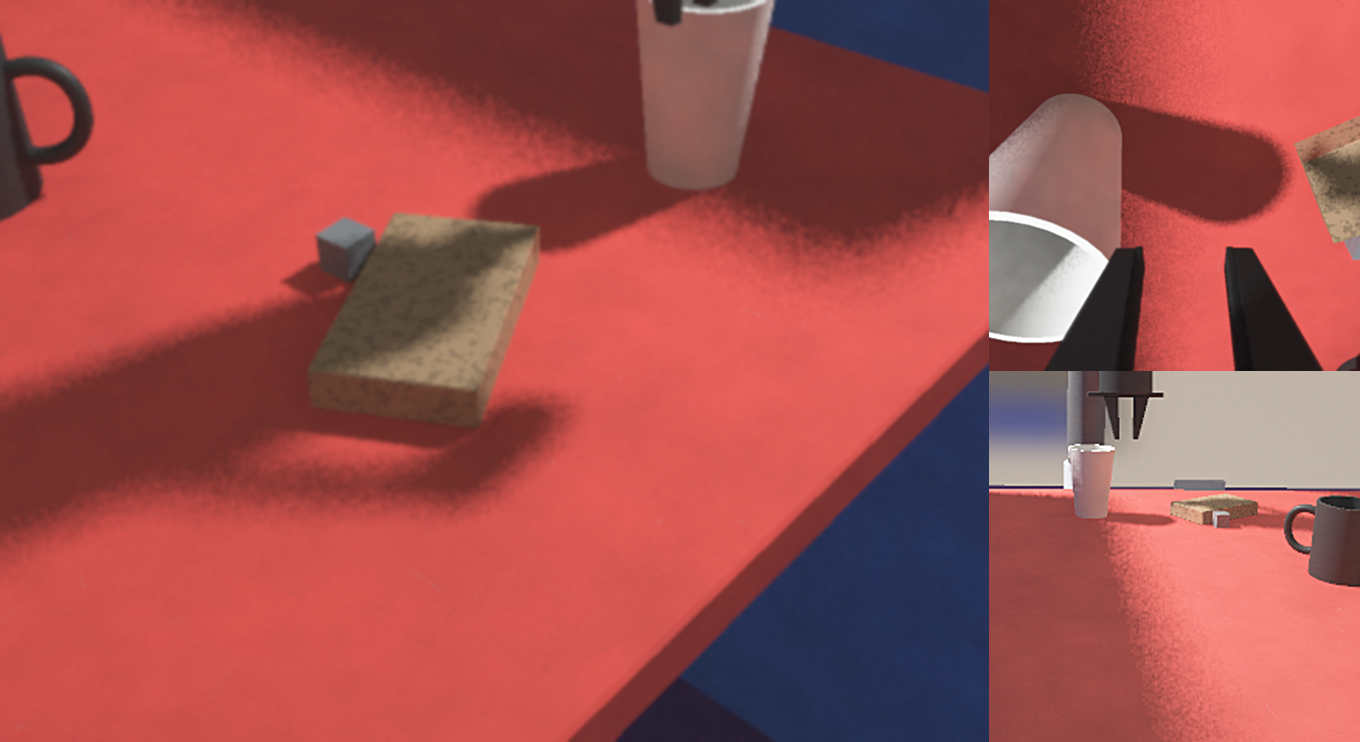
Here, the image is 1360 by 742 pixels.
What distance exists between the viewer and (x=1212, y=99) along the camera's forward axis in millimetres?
186

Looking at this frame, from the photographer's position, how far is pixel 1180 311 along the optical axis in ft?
0.990

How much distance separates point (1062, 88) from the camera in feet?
0.598

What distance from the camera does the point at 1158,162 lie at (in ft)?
0.688

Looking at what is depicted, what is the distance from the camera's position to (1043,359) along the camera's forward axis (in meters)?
0.345

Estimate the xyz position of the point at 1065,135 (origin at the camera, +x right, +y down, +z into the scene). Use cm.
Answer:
(-4.3, -2.0, 14.5)

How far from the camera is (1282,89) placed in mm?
182

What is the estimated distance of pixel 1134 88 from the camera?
18.2 centimetres

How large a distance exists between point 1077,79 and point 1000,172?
0.258ft

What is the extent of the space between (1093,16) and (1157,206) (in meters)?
0.114

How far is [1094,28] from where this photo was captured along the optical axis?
0.165m

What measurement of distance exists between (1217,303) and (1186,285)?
35 millimetres

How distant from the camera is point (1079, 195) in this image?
0.392 feet

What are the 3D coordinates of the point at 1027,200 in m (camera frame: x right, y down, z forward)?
(-0.042, 0.004, 0.106)

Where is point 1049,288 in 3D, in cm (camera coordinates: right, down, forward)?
(-5.2, 4.3, 15.3)
